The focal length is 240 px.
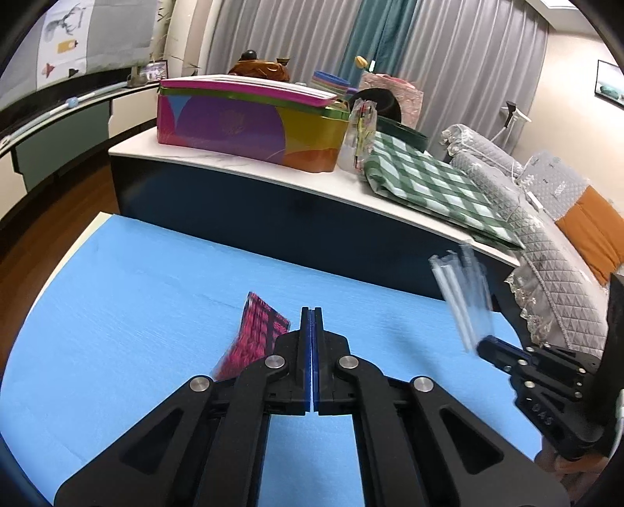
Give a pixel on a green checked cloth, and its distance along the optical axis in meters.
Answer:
(432, 187), 0.313 meters

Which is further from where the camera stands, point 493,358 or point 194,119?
point 194,119

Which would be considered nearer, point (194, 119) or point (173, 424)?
point (173, 424)

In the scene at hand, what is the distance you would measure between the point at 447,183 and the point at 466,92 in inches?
77.23

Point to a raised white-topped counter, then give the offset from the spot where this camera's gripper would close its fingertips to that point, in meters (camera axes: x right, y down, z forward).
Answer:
(241, 167), offset (-0.072, -0.124, 0.097)

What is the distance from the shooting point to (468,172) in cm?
112.5

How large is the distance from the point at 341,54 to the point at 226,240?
6.316 ft

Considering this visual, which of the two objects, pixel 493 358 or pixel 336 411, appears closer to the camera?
pixel 336 411

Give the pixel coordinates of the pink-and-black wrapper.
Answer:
(257, 339)

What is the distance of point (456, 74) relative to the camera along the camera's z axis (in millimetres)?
1302

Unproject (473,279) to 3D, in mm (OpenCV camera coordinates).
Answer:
(133, 20, 166)

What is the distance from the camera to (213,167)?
221 mm

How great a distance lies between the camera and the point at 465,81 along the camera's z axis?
132.2 cm

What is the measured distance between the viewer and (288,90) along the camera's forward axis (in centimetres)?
18.7

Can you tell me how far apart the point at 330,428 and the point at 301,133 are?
0.276 metres

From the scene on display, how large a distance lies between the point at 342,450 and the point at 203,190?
0.938 feet

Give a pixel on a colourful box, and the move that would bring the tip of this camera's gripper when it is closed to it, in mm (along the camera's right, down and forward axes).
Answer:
(250, 128), offset (-66, -168, 94)

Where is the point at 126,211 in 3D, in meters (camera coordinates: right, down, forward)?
(-0.269, -0.061, 0.267)

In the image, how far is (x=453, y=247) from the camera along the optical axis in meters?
0.246

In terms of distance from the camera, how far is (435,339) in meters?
0.249

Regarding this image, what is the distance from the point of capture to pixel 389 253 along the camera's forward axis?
26.2cm

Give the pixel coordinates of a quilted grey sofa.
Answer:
[546, 242]
